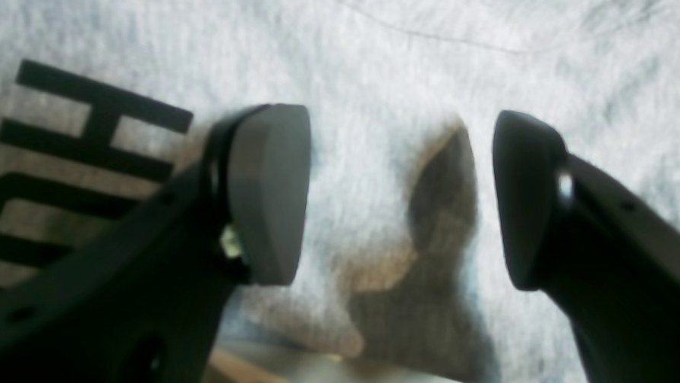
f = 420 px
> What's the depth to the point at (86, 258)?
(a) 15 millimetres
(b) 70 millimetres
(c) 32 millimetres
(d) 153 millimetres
(b)
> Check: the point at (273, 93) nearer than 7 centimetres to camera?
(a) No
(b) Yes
(a)
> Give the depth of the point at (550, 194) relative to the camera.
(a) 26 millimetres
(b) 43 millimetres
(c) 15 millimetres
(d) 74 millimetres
(d)
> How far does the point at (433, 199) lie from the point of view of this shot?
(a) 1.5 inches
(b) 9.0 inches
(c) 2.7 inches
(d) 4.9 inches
(d)
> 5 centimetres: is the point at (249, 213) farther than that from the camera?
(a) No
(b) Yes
(b)
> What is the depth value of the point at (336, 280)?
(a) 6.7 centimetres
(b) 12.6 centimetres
(b)
